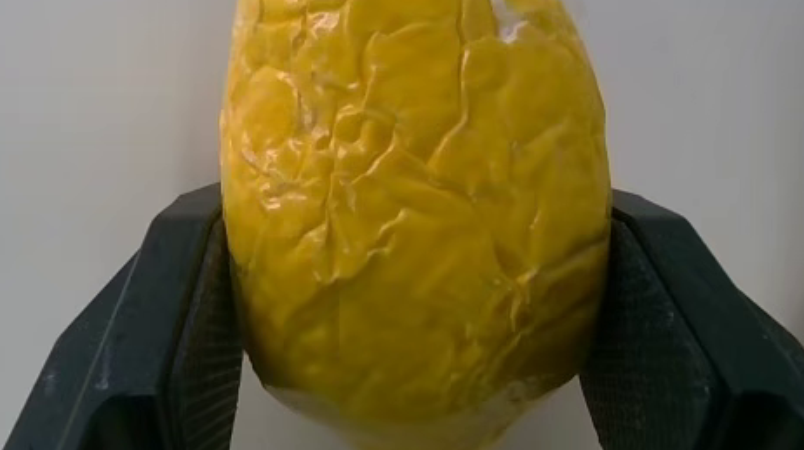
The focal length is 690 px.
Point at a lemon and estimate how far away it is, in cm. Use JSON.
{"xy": [415, 169], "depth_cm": 6.9}
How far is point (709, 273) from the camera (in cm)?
7.0
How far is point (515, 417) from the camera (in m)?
0.081
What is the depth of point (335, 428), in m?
0.077
